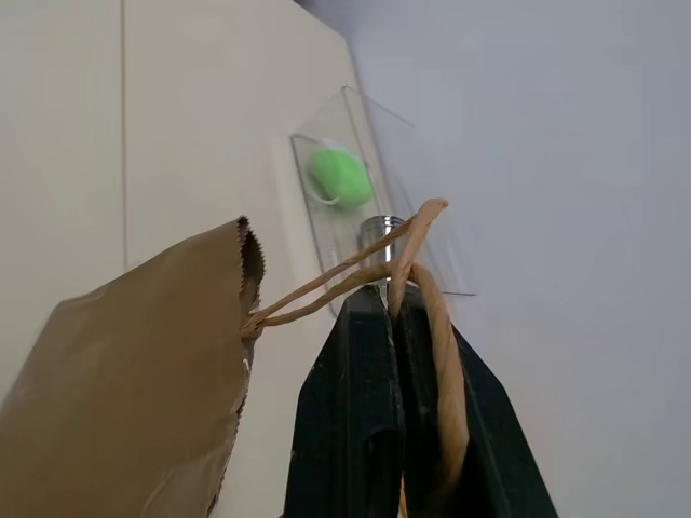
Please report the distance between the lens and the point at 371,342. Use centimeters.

Roughly 6.8cm

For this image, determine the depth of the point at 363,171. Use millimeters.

Roughly 537mm

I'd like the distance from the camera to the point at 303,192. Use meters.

Roughly 0.507m

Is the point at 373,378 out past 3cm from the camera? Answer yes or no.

Yes

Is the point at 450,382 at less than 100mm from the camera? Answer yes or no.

Yes

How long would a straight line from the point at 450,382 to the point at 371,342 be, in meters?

Roughly 0.013m

